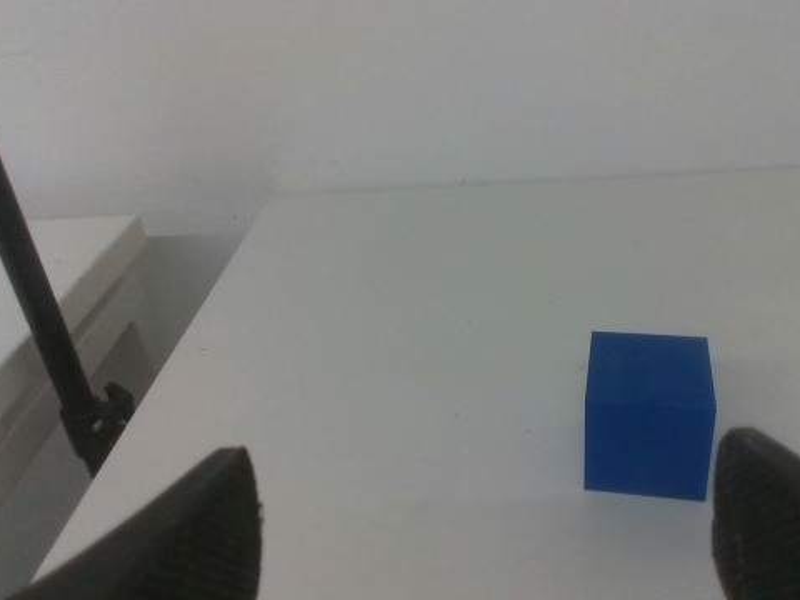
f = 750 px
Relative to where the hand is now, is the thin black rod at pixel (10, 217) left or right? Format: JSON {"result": "left"}
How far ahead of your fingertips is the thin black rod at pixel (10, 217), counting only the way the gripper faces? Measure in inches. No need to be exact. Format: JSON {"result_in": 12}
